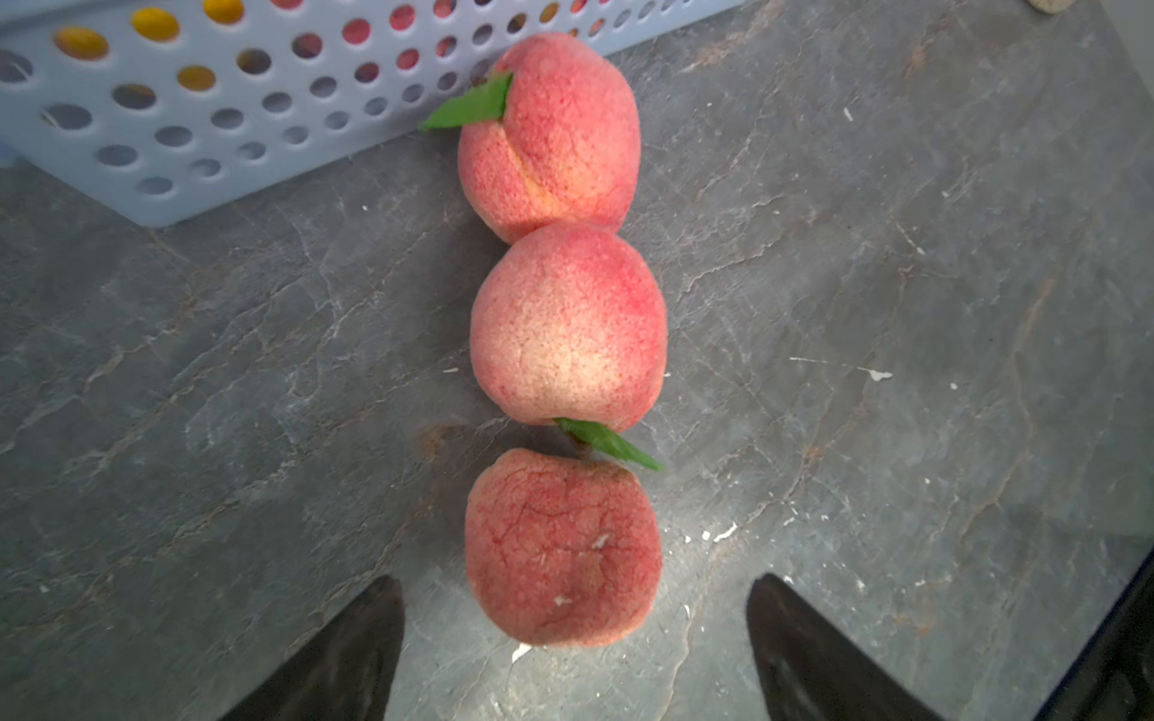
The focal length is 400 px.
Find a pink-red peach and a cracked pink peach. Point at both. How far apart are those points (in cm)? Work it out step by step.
Pink-red peach: at (567, 331), depth ~ 10.7 cm
Cracked pink peach: at (562, 539), depth ~ 12.1 cm
Difference across the image ~ 5.7 cm
Depth difference = 12.1 - 10.7 = 1.4 cm
Straight-line distance = sqrt(difference across the image**2 + depth difference**2) = sqrt(5.7**2 + 1.4**2) = 5.9 cm
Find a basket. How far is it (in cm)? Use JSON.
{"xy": [174, 103], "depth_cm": 10.9}
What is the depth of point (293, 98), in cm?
12.8
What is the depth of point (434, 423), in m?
0.161
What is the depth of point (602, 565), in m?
0.122
